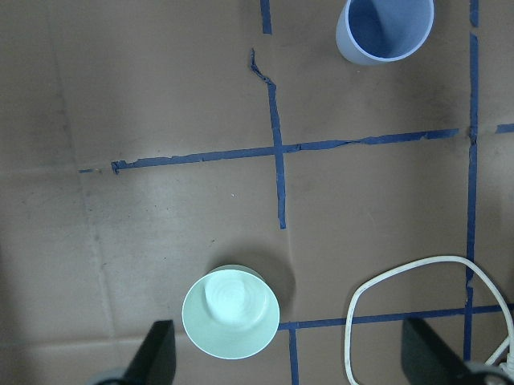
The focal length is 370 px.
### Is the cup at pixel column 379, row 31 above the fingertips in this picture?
yes

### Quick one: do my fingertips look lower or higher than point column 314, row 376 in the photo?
higher

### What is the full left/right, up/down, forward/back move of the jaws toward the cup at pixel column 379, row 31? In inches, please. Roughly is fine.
right: 5, then up: 9, then forward: 11

